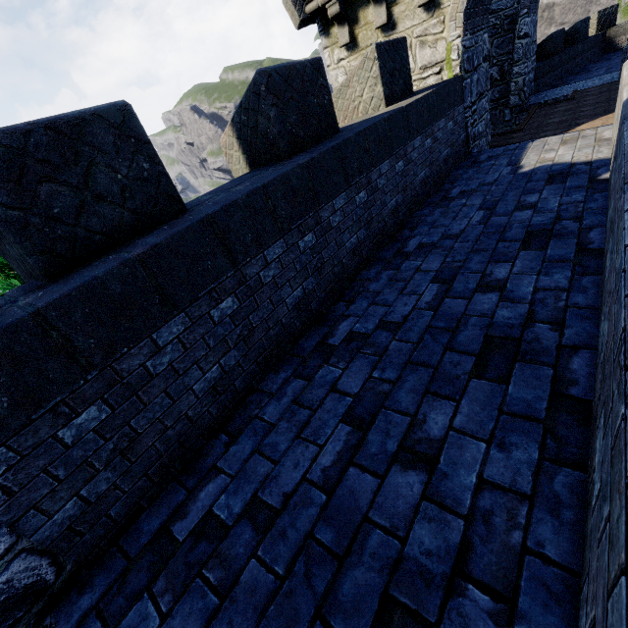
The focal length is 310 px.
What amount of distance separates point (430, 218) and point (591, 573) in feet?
16.4

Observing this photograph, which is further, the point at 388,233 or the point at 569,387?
the point at 388,233

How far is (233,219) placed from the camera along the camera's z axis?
285 cm

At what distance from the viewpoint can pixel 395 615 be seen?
5.14ft

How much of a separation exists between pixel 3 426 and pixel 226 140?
4196 millimetres

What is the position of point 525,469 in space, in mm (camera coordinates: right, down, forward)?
(1267, 932, 1881)

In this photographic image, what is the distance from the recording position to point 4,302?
7.85 ft

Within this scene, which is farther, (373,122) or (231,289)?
(373,122)

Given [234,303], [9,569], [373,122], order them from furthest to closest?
[373,122], [234,303], [9,569]

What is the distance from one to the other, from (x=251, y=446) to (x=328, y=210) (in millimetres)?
2789

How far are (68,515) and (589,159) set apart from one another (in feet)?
26.4

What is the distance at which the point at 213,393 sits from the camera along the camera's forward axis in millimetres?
2906

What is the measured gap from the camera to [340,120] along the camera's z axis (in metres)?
6.46

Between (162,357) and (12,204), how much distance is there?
1.47 meters

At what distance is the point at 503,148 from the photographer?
7.26 m

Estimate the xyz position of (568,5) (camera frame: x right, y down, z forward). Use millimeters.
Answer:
(44652, -54116, 55062)

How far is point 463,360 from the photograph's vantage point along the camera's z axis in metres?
2.70

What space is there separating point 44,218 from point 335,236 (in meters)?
2.86

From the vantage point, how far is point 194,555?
211 cm

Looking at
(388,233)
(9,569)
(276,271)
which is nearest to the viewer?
(9,569)

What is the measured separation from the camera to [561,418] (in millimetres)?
2072

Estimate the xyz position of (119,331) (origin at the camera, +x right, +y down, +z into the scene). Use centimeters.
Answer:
(-139, 12, 224)

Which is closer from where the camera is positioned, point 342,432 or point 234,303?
point 342,432
